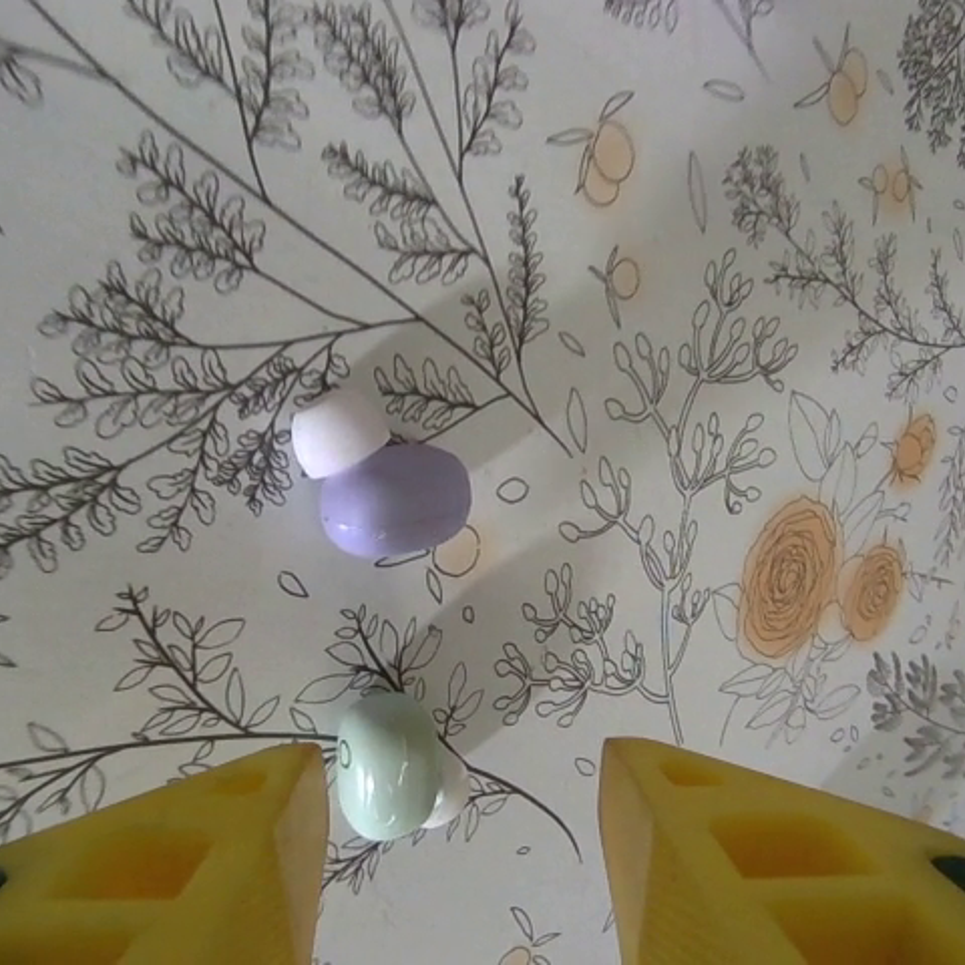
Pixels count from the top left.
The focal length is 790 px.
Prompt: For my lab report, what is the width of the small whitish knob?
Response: 1.2 centimetres

